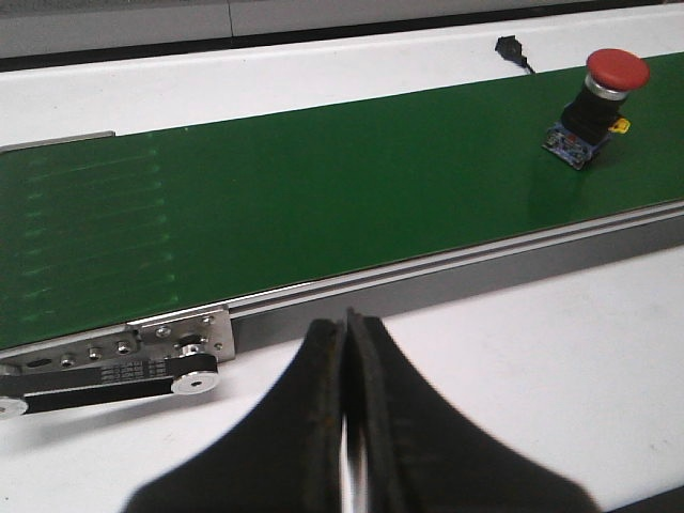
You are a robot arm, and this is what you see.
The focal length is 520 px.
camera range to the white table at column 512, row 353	36.4 centimeters
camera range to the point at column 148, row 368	29.0 centimeters
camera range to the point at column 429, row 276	36.7 centimeters
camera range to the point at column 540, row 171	37.2 centimeters
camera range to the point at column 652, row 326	38.4 centimeters
